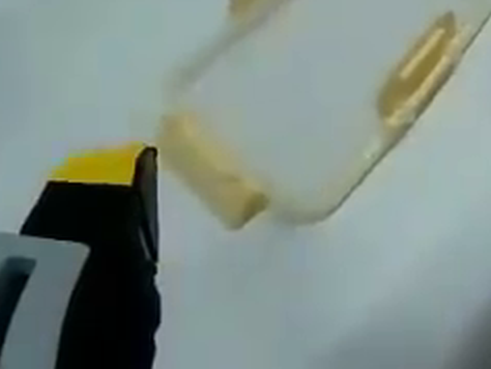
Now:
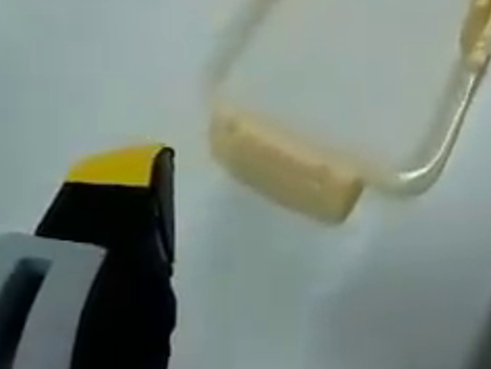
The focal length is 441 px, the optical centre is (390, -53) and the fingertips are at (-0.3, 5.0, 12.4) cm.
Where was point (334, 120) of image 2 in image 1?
[259, 144]
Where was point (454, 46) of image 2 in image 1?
[372, 110]
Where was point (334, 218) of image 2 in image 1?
[233, 223]
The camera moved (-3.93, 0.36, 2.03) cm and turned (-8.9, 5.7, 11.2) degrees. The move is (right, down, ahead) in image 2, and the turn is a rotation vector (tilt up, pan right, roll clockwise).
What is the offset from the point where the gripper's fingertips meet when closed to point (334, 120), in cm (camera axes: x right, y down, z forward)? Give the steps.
Same point in image 1: (259, 144)
Lens distortion: too large to triangulate
Depth by eye ≈ 16.4 cm
Right of the camera ≈ -2.2 cm
Down from the camera ≈ 6.9 cm
From the fingertips = (right, down, depth) - fingertips = (-2.2, 6.9, 16.4) - (-0.3, 5.0, 12.4) = (-1.9, 1.9, 4.0) cm
Between the fingers? no
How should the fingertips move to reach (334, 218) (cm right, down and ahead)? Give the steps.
Same point in image 1: (233, 223)
Lens distortion: too large to triangulate
Depth by eye ≈ 13.8 cm
Right of the camera ≈ -2.1 cm
Down from the camera ≈ 9.9 cm
From the fingertips = (right, down, depth) - fingertips = (-2.1, 9.9, 13.8) - (-0.3, 5.0, 12.4) = (-1.8, 4.9, 1.4) cm
Between the fingers? no
